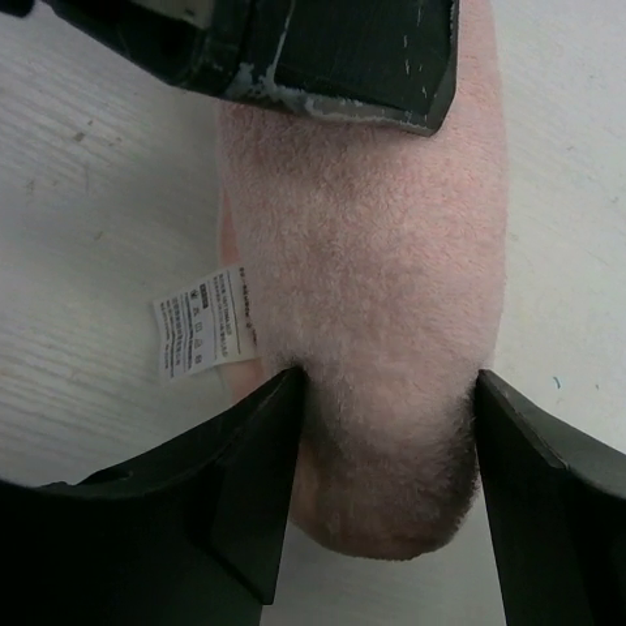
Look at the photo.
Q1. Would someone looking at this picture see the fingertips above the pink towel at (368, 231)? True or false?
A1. False.

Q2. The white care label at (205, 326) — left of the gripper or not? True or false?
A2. True.

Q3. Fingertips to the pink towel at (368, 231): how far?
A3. 4.8 centimeters.

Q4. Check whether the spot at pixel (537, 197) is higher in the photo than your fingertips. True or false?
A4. True.

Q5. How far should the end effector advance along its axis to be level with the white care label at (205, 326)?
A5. 2.3 centimeters.

